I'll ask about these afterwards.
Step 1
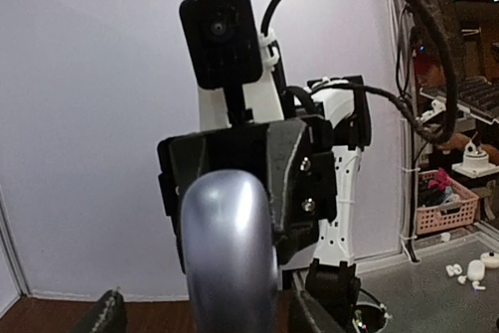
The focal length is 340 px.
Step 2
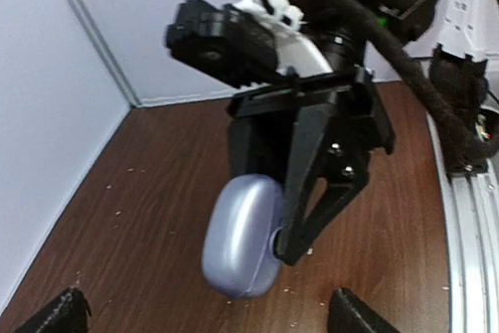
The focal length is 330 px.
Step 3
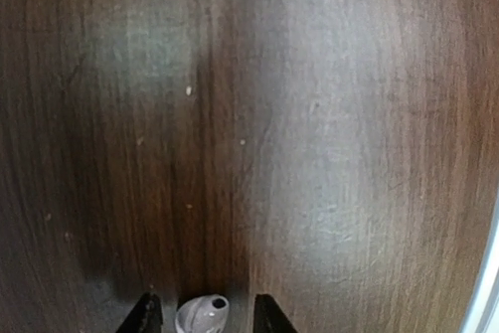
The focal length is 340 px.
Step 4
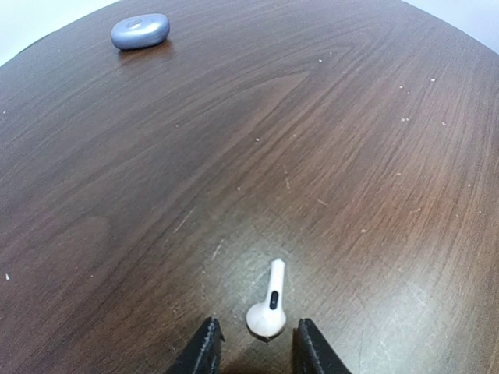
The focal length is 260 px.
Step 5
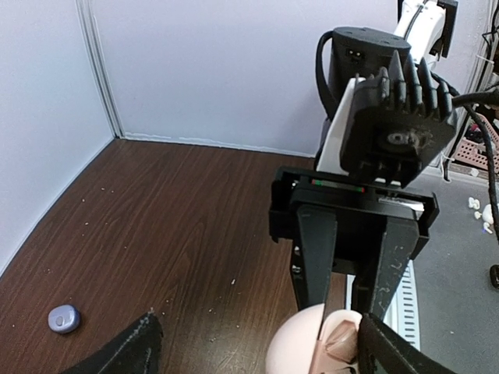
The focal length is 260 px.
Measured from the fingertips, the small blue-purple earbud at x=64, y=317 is 415 mm away.
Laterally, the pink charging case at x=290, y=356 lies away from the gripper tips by 11 mm right.
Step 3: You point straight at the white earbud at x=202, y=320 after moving 2 mm left and 4 mm down.
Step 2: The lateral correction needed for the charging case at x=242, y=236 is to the right.
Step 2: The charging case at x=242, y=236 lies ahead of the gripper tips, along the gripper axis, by 54 mm.
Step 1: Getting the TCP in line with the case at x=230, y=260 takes 6 mm right and 21 mm up.
